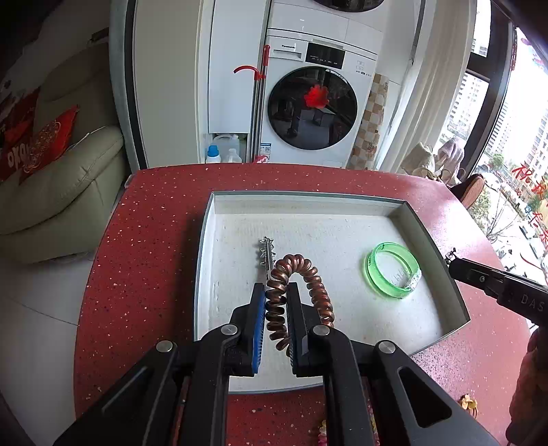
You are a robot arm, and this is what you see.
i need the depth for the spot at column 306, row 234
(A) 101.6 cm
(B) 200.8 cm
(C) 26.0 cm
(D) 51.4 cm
C
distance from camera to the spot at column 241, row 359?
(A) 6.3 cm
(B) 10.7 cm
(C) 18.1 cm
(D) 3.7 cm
A
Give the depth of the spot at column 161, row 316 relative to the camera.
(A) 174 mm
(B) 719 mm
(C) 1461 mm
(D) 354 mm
A
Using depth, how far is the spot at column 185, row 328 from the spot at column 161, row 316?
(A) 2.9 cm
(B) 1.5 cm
A
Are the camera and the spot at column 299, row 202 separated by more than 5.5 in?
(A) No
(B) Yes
B
